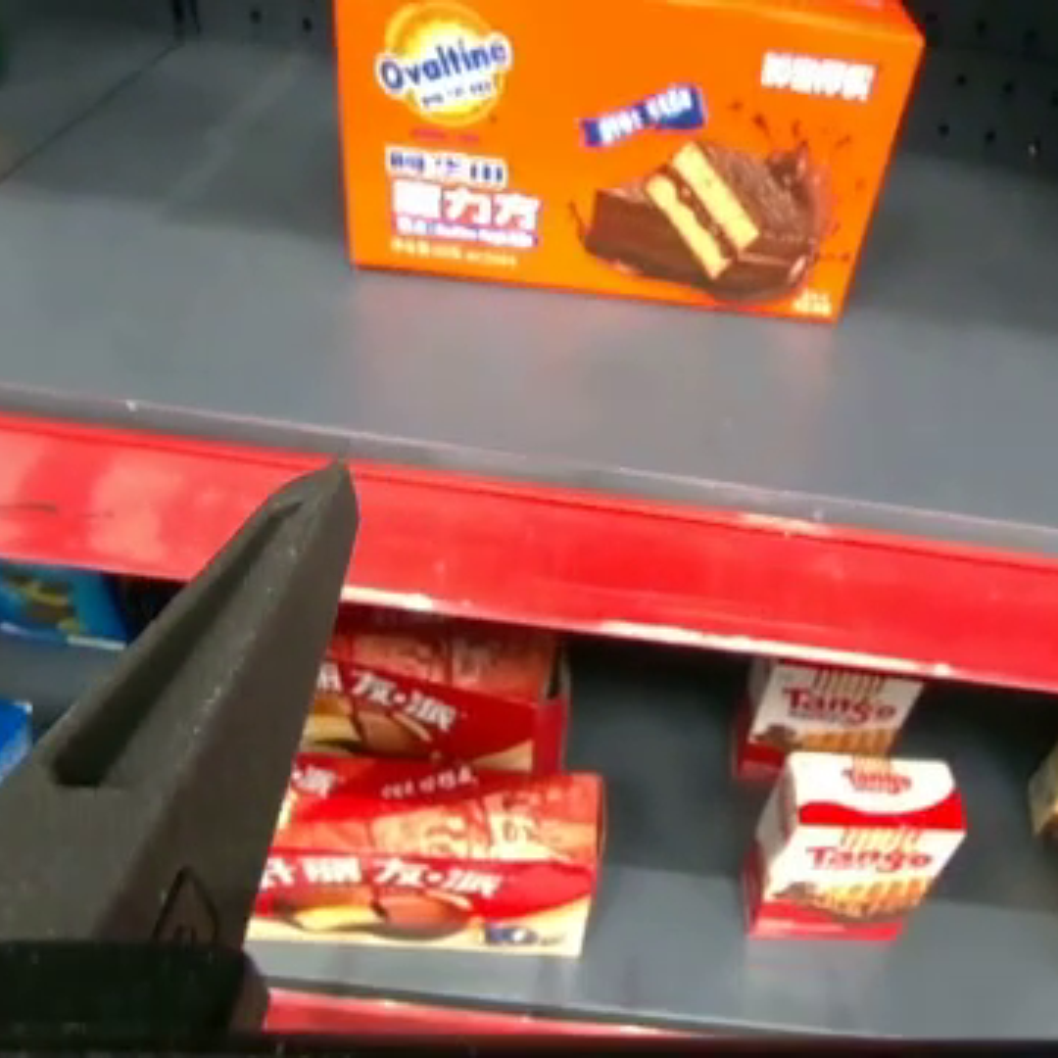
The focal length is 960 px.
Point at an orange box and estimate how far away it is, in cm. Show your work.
Position in the image: (624, 151)
Edges: (342, 161), (889, 161)
Apparent span = 889 - 342 = 547 px
True span ≈ 17.7 cm
Distance = focal length × true span / apparent span = 960 × 17.7 / 547 = 31.1 cm
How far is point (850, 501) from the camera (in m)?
0.28
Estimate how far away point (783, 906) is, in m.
0.57
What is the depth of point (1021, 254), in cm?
41.5
